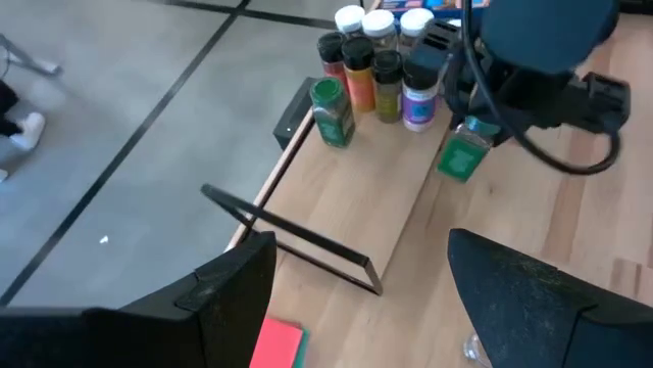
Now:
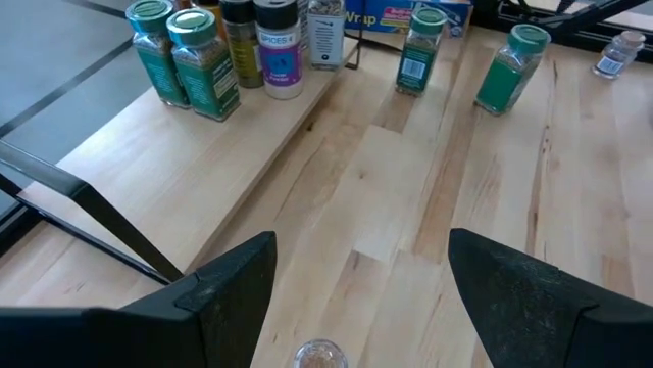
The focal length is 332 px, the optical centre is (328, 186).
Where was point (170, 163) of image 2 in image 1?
[346, 196]
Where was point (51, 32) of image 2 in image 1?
[154, 38]
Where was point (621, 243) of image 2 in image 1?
out of view
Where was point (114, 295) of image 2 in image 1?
[325, 292]
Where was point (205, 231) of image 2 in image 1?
[386, 250]
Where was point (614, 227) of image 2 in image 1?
out of view
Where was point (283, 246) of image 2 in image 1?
[436, 254]
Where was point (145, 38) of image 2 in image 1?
[323, 110]
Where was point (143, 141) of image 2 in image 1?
[321, 180]
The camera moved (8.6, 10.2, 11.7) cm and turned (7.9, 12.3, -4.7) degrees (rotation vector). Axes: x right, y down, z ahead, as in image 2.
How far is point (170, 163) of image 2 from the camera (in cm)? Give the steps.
In image 1: (346, 196)
Lens distortion: small
With the camera's turn undone = (346, 196) rotated by (-7.9, -12.3, 4.7) degrees = (271, 241)
Parallax in x = 271 - 170 = 101 px
Pixels from centre = 271 - 328 = -57 px
Depth = (focal length × move right - pixels from centre × move ahead) / parallax = (332 × 8.6 - (-57) × 11.7) / 101 = (2855.2 - (-666.9)) / 101 = 3522.1 / 101 = 34.9 cm
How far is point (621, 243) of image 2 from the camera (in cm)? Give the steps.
In image 1: out of view, so can't triangulate
Estimated depth ≈ 34.6 cm
